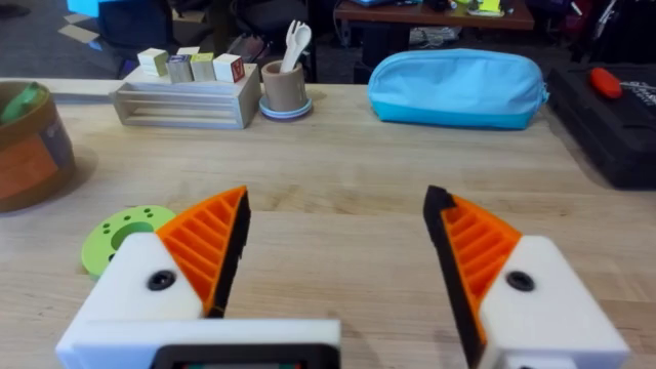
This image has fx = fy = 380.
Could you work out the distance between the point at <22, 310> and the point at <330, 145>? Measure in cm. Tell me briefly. From the point at <22, 310> to the point at <330, 145> it is 36 centimetres.
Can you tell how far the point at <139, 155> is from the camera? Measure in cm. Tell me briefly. The estimated depth of the point at <139, 155> from the camera is 49 centimetres.
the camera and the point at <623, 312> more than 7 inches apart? Yep.
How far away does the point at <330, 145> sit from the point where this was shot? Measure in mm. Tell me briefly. From the viewpoint of this photo, the point at <330, 145> is 503 millimetres away.
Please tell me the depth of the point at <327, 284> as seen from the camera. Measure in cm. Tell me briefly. The camera is separated from the point at <327, 284> by 33 centimetres.
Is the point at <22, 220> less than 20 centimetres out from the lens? Nope.
